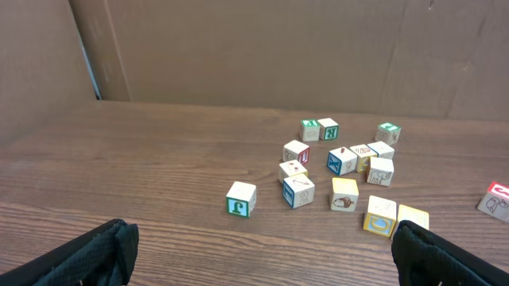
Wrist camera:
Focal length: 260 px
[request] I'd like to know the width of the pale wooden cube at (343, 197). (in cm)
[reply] About 3.2 cm.
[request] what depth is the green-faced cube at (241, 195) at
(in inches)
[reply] About 12.4 in.
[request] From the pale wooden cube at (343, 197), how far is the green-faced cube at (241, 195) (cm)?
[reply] About 12.6 cm.
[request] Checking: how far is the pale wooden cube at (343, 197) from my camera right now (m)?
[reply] About 0.317 m.
